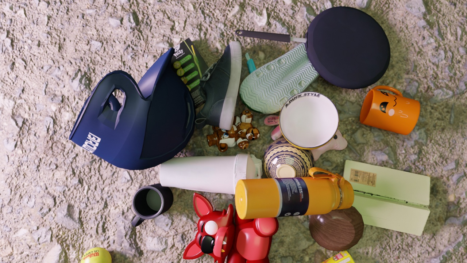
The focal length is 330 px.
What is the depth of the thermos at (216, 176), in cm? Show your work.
Edge pixels: (159, 178), (262, 172)
Physical size parallel to the image plane: about 22.9 cm
Size in pixels = sqrt((262 - 159)^2 + (178 - 172)^2) = 103 px
Distance from the camera = focal length * physical size / size in pixels = 330 * 22.9 / 103 = 73.4 cm
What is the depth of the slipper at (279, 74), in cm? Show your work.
Edge pixels: (244, 103), (312, 64)
Physical size parallel to the image plane: about 17.6 cm
Size in pixels = sqrt((312 - 244)^2 + (103 - 64)^2) = 78 px
Distance from the camera = focal length * physical size / size in pixels = 330 * 17.6 / 78 = 74.5 cm
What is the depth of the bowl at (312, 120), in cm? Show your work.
Edge pixels: (279, 120), (338, 120)
Physical size parallel to the image plane: about 12.3 cm
Size in pixels = 338 - 279 = 59 px
Distance from the camera = focal length * physical size / size in pixels = 330 * 12.3 / 59 = 68.8 cm
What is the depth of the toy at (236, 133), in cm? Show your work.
Edge pixels: (207, 141), (252, 117)
Physical size parallel to the image plane: about 11.6 cm
Size in pixels = sqrt((252 - 207)^2 + (141 - 117)^2) = 51 px
Distance from the camera = focal length * physical size / size in pixels = 330 * 11.6 / 51 = 75.1 cm
